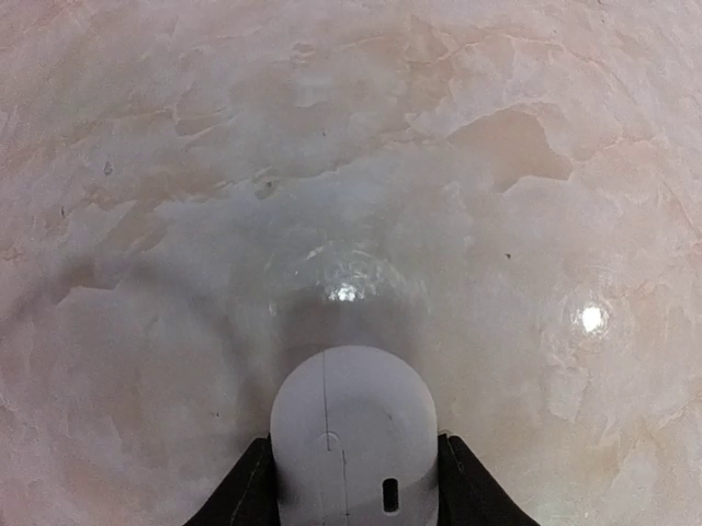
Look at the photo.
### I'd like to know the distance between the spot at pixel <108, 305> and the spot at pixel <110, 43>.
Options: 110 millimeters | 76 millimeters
110 millimeters

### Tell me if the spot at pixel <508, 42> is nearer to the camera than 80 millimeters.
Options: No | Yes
No

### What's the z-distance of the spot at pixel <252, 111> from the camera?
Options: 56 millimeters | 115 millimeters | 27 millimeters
115 millimeters

